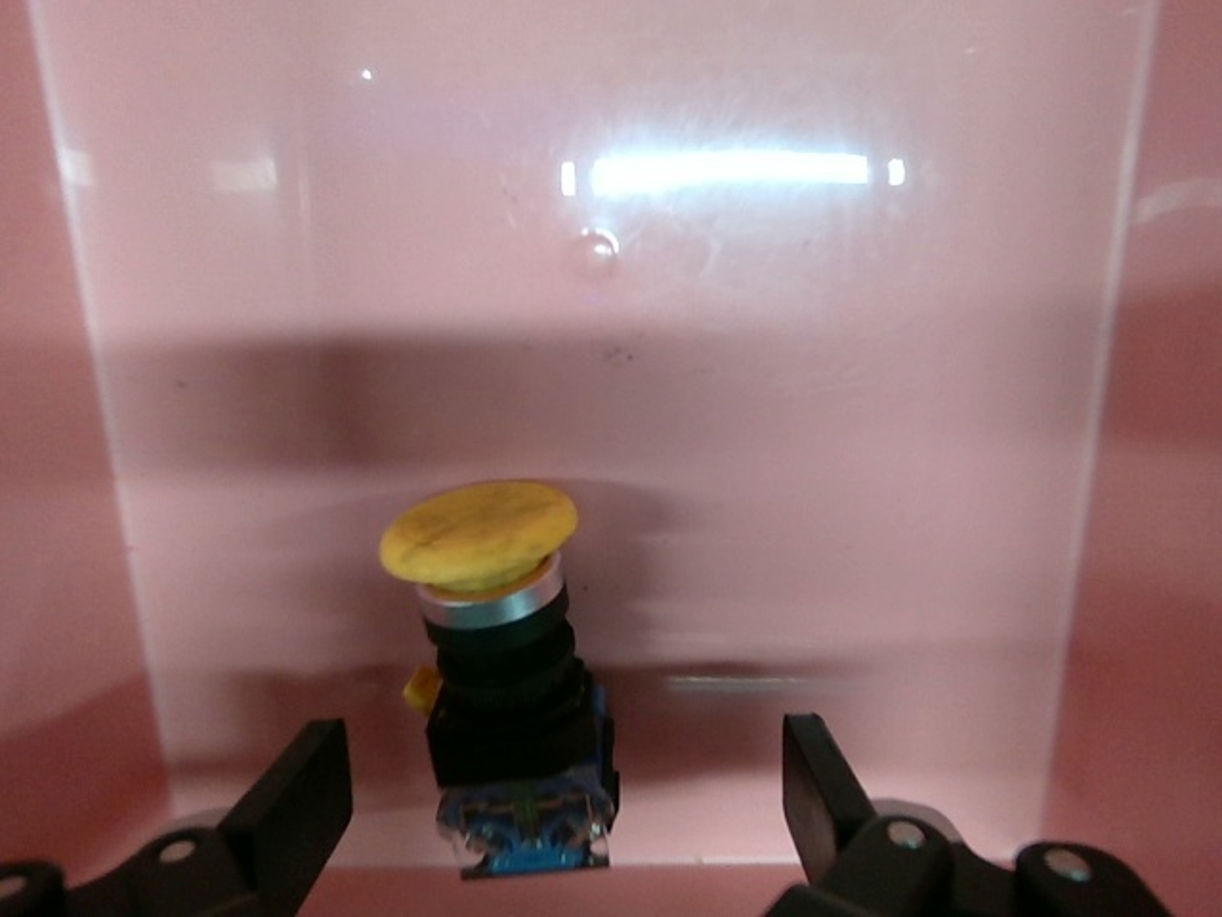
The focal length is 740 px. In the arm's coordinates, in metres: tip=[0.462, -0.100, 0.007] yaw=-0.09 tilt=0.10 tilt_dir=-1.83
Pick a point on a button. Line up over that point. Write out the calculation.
Button: at (501, 669)
Where the gripper would land: (566, 730)
Gap right in the picture ≈ -0.011 m
Gap up in the picture ≈ 0.022 m
Picture right, in the arm's axes = (cos(yaw), sin(yaw)) = (cos(-0.09), sin(-0.09)) = (0.996, -0.090)
Picture up, in the arm's axes = (-sin(yaw), cos(yaw)) = (0.090, 0.996)
Move = gap right * picture right + gap up * picture up = -0.011 * (0.996, -0.090) + 0.022 * (0.090, 0.996) = (-0.009, 0.023) m
Target = tip + move = (0.462, -0.100) + (-0.009, 0.023) = (0.453, -0.077) m
Distance to move = sqrt((-0.009)^2 + 0.023^2) = 0.025 m
Lined up to begin with (within 0.02 m)? 0.025 >= 0.02, so no
